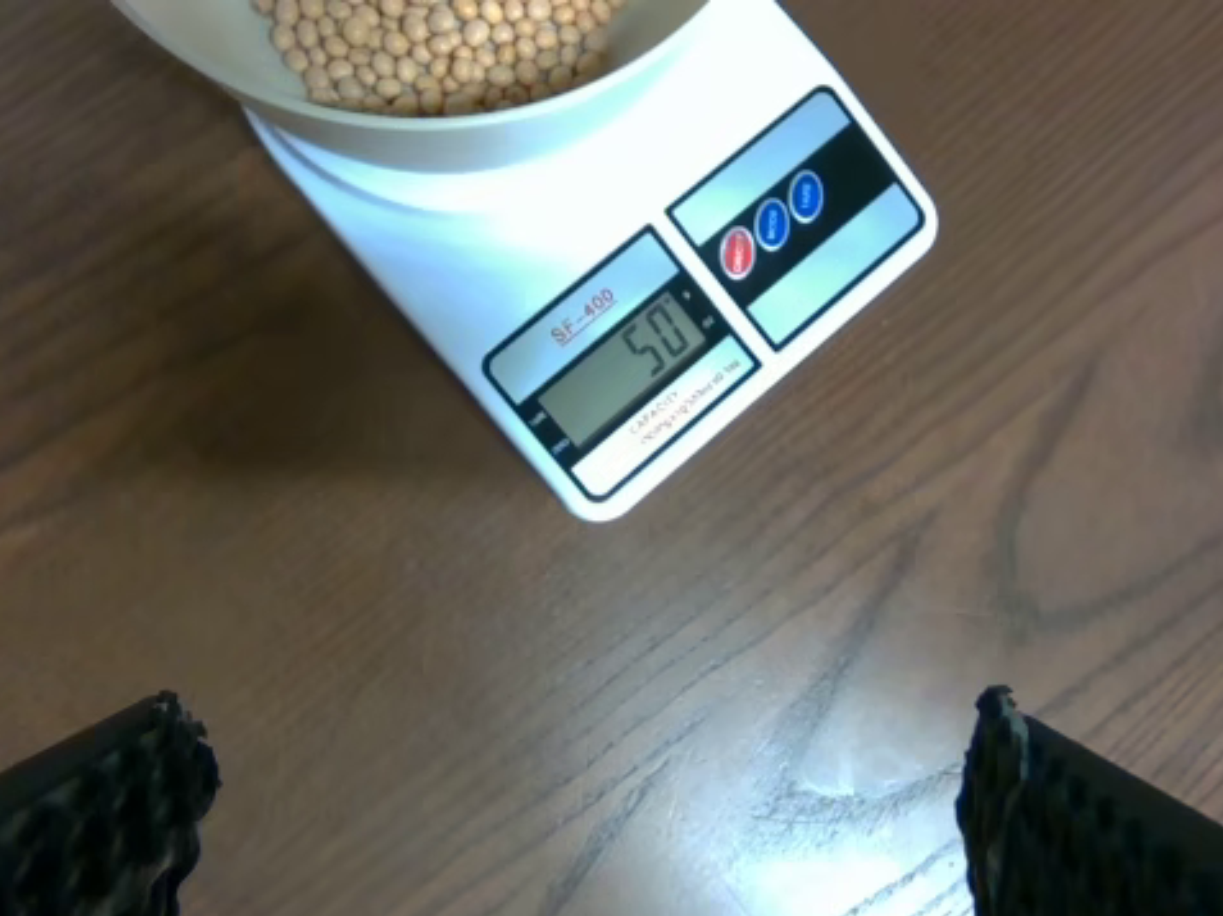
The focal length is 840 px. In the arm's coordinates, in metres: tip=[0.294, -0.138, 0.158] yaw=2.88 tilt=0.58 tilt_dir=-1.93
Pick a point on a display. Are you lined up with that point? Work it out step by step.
Display: at (647, 347)
Going straight down, the gripper lands at: (556, 636)
Error right in the image: about 0.025 m
Error up in the image: about 0.088 m
Image right, in the arm's axes = (cos(yaw), sin(yaw)) = (cos(2.88), sin(2.88)) = (-0.966, 0.259)
Image up, in the arm's axes = (-sin(yaw), cos(yaw)) = (-0.259, -0.966)
Move = error right * image right + error up * image up = 0.025 * (-0.966, 0.259) + 0.088 * (-0.259, -0.966) = (-0.047, -0.079) m
Goal = tip + move = (0.294, -0.138) + (-0.047, -0.079) = (0.247, -0.217) m
Length of the move = sqrt((-0.047)^2 + (-0.079)^2) = 0.092 m
Lined up (within 0.02 m)? 0.092 >= 0.02, so no
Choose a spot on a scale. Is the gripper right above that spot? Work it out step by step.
Scale: at (624, 278)
Going straight down, the gripper lands at: (556, 636)
Error right in the image: about 0.019 m
Error up in the image: about 0.108 m
Image right, in the arm's axes = (cos(yaw), sin(yaw)) = (cos(2.88), sin(2.88)) = (-0.966, 0.259)
Image up, in the arm's axes = (-sin(yaw), cos(yaw)) = (-0.259, -0.966)
Move = error right * image right + error up * image up = 0.019 * (-0.966, 0.259) + 0.108 * (-0.259, -0.966) = (-0.046, -0.099) m
Goal = tip + move = (0.294, -0.138) + (-0.046, -0.099) = (0.248, -0.237) m
Length of the move = sqrt((-0.046)^2 + (-0.099)^2) = 0.109 m
Lined up (within 0.02 m)? 0.109 >= 0.02, so no
